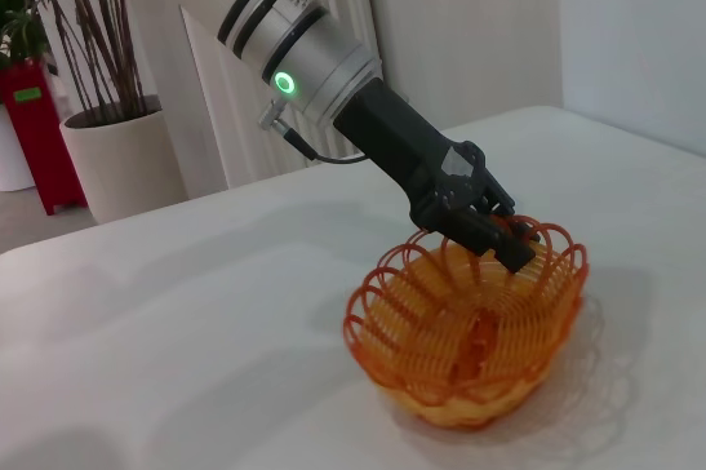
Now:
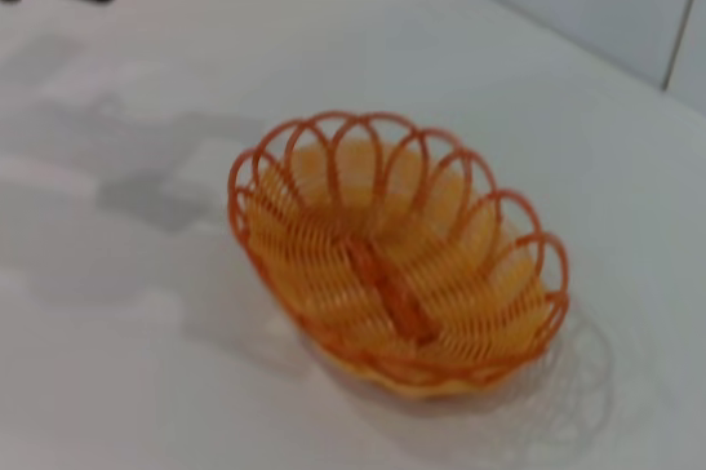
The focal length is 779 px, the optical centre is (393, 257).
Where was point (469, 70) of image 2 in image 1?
[691, 221]
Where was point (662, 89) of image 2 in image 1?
out of view
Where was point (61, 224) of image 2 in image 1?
[336, 345]
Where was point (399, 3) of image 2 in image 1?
[622, 175]
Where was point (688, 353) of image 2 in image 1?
out of view
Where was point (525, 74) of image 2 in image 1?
out of view
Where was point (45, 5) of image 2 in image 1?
[328, 200]
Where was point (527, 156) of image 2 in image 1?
out of view
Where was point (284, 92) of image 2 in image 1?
hidden
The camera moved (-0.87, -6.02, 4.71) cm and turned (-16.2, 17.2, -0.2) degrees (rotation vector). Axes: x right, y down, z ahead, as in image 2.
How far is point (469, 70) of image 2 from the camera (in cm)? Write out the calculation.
In image 1: (691, 221)
Lens distortion: small
With the camera's turn undone = (691, 221) rotated by (16.2, -17.2, 0.2) degrees = (452, 0)
Disparity in y = 0 - 70 = -70 px
Pixels from centre = 0 - 257 = -257 px
Depth = (focal length · move down - pixels from centre · move ahead) / disparity = (779 · (-6.02) - (-257) · 4.71) / (-70) = (-4689.58 - (-1210.47)) / (-70) = -3479.11 / (-70) = 49.7 cm
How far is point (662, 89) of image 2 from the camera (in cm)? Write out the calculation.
In image 1: out of view, so can't triangulate
Depth ≈ 47.9 cm
